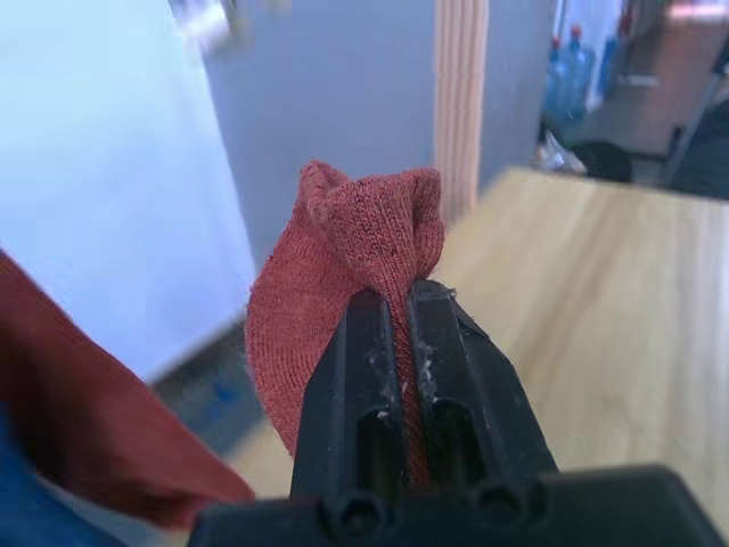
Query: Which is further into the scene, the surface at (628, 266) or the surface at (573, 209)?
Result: The surface at (573, 209).
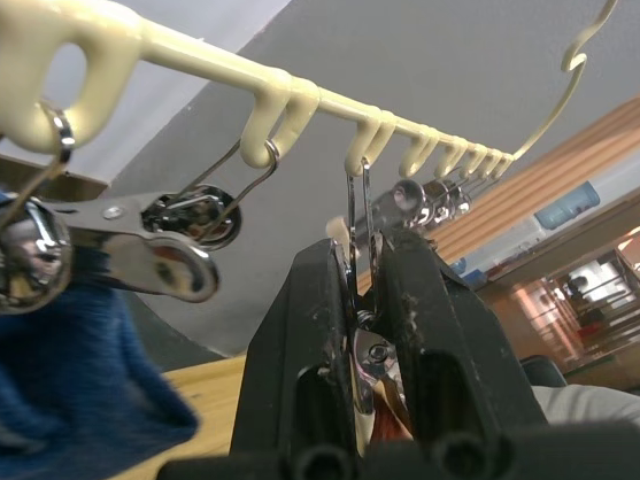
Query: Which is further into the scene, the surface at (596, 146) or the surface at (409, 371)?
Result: The surface at (596, 146).
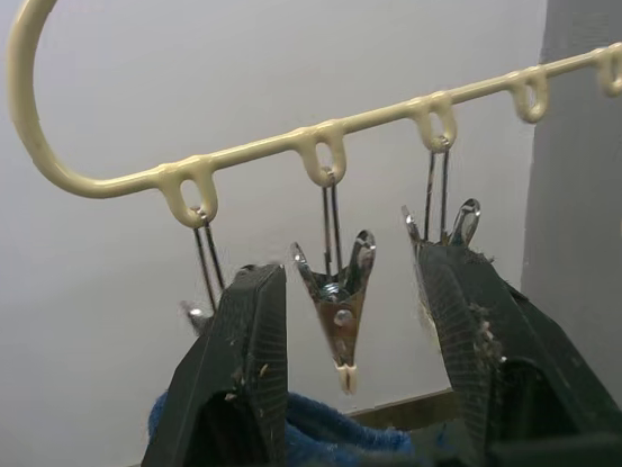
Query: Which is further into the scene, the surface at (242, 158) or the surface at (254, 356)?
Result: The surface at (242, 158).
